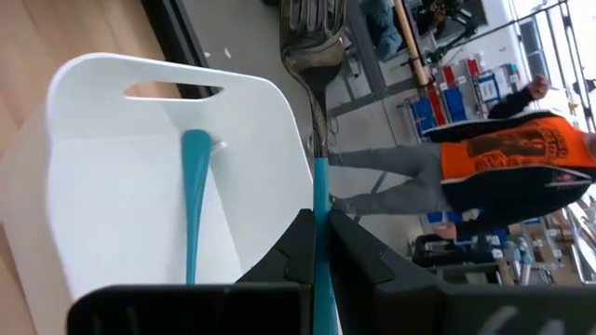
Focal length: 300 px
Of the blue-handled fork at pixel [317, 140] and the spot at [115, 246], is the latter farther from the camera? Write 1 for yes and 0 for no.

1

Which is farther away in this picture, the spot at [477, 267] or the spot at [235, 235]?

The spot at [477, 267].

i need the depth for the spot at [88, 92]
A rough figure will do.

11 cm.

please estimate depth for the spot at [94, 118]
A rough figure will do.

14 cm.

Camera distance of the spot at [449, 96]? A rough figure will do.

478 cm.

